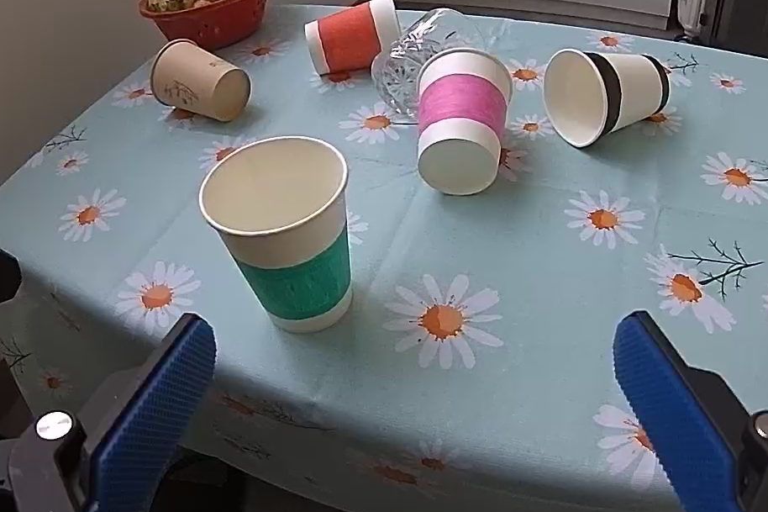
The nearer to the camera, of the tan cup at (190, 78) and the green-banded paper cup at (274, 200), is the green-banded paper cup.
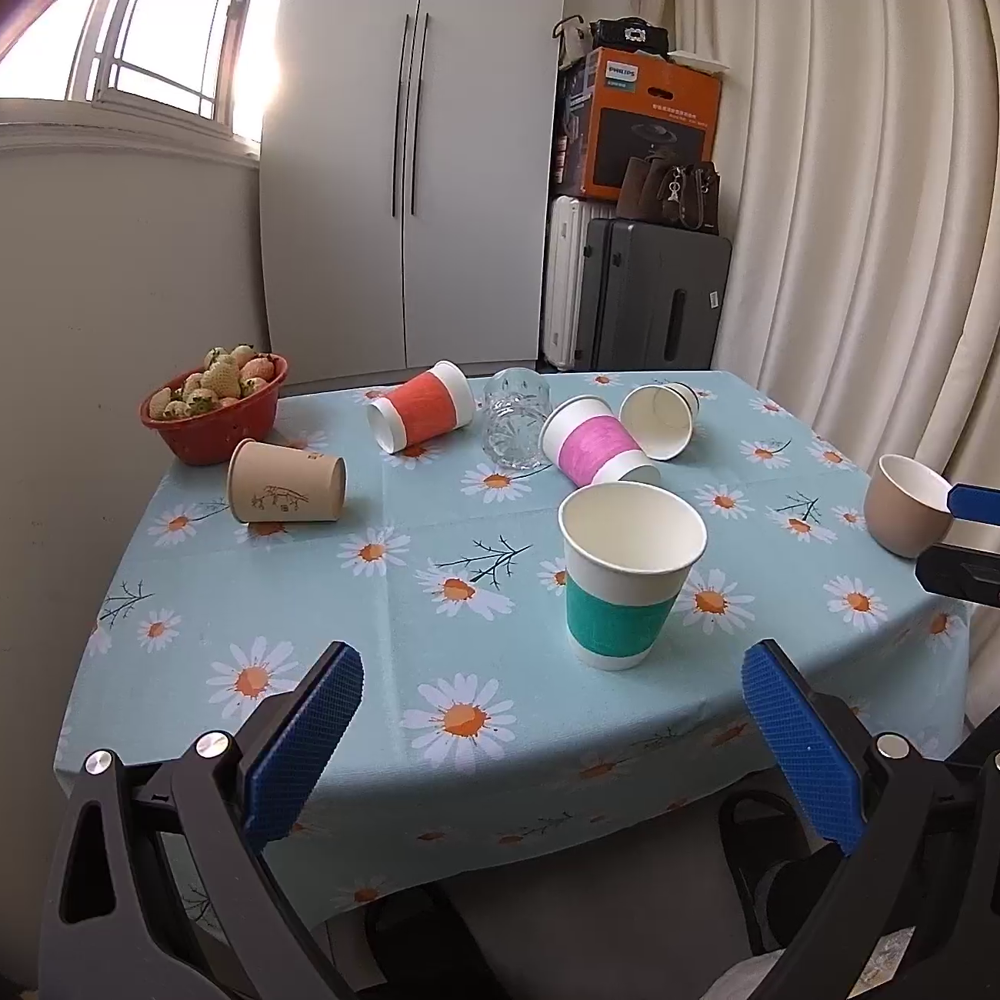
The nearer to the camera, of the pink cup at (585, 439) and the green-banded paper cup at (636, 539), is the green-banded paper cup.
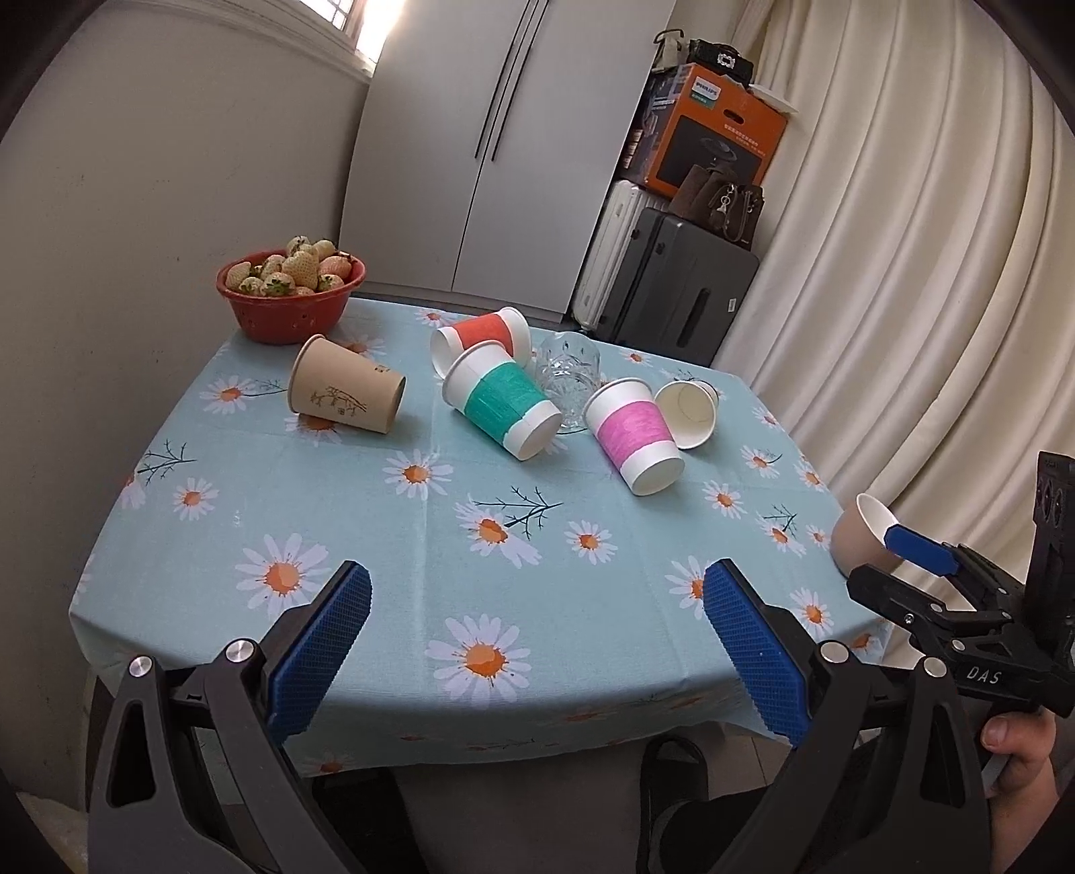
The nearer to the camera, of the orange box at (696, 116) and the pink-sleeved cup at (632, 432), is the pink-sleeved cup.
